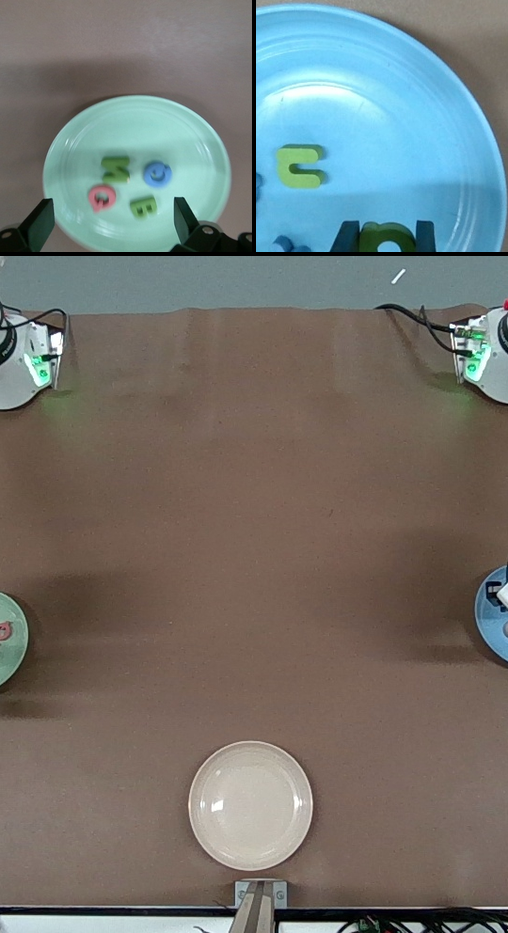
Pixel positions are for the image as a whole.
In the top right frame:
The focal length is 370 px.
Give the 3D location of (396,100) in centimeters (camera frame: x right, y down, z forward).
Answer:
(0.8, -1.4, 19.5)

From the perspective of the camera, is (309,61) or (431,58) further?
(309,61)

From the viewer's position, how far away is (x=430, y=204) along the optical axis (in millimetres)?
205

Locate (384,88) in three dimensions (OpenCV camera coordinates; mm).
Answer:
(2, -20, 194)

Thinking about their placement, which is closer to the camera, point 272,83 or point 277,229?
point 272,83

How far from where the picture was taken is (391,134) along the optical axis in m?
0.201

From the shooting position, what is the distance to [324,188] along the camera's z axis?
21.5 cm

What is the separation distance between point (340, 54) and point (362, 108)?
0.101 ft

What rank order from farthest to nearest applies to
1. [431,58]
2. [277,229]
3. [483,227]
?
1. [277,229]
2. [483,227]
3. [431,58]

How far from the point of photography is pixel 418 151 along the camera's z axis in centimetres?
20.0

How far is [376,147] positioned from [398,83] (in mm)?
38

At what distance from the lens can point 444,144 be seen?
7.64 inches

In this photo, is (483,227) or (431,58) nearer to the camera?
(431,58)

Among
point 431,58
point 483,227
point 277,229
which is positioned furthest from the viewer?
point 277,229

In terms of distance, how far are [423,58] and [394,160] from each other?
2.49 inches

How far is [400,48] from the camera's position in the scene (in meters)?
0.173

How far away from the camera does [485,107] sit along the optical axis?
19.4cm

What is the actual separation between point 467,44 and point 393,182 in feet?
0.278

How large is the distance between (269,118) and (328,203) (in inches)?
2.32

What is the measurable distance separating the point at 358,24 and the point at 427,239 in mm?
99

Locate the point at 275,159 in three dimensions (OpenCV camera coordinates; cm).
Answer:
(-6.0, 1.9, 21.5)

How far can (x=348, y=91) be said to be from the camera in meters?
0.199

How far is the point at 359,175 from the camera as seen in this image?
0.687 ft
